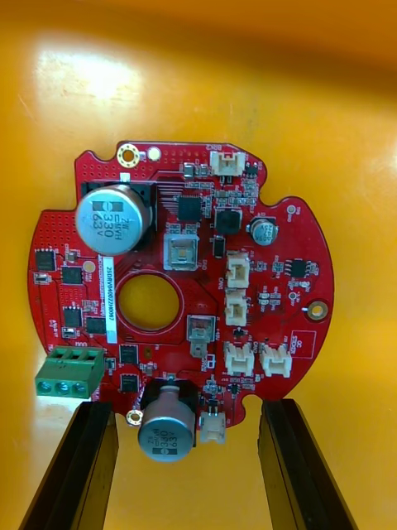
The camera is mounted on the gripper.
Find a round red circuit board and give the pixel.
(179, 290)
Find a green terminal block and give the pixel.
(70, 373)
